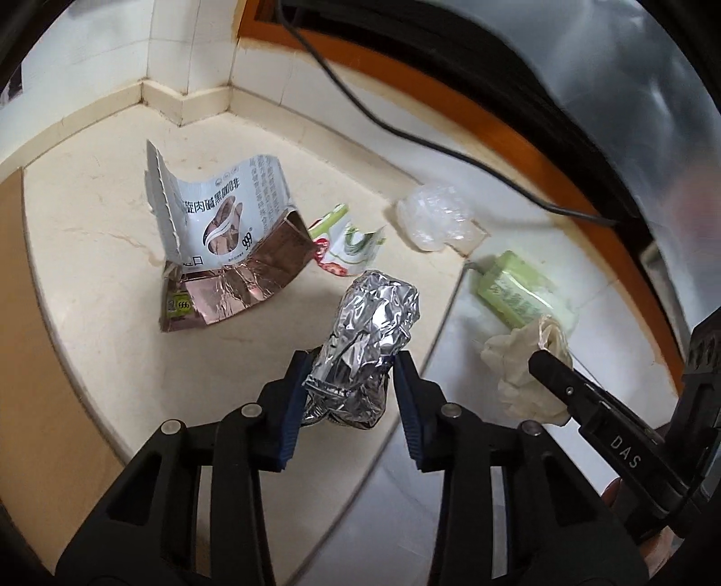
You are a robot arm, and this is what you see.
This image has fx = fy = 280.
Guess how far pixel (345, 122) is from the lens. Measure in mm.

280 mm

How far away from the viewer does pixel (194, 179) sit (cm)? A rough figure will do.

24 cm

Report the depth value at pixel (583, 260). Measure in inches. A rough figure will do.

9 in

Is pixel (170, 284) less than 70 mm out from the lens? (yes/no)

No

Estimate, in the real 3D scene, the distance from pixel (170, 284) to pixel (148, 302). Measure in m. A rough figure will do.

0.04 m

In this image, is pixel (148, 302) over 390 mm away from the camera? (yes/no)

No

